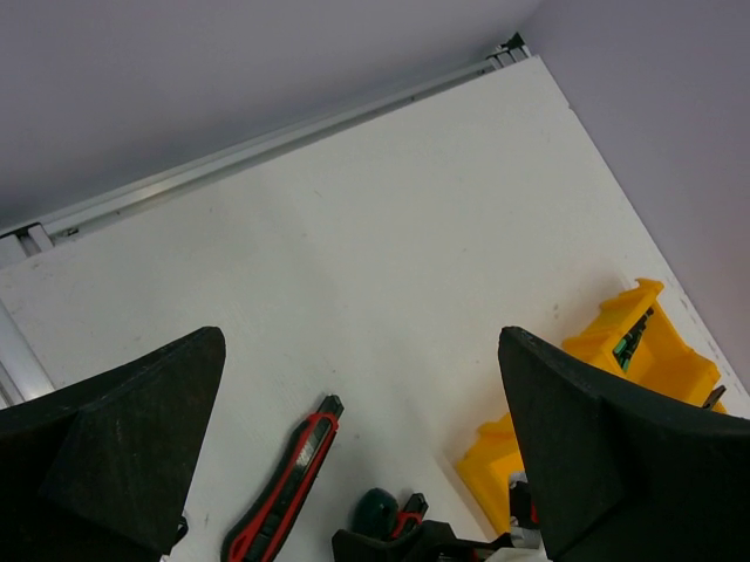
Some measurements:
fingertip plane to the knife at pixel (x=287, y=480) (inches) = 1.1
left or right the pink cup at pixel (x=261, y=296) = No pink cup visible
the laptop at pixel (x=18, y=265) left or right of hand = Not found
